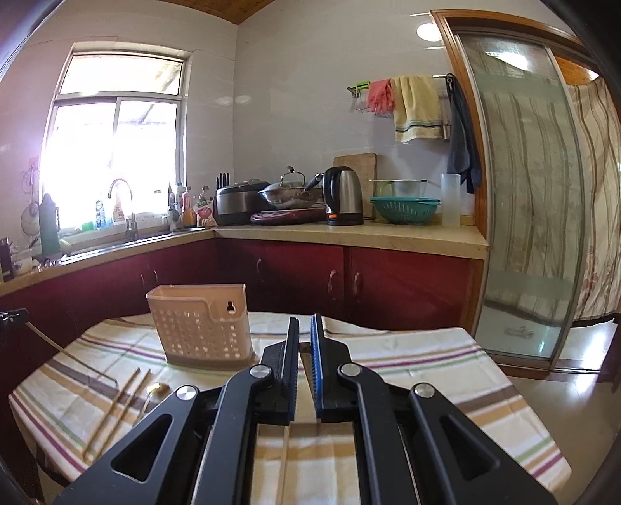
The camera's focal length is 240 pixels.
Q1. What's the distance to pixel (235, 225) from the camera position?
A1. 1175 mm.

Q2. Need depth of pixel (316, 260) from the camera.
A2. 787 mm.

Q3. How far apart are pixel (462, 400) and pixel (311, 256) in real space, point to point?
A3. 627 mm.

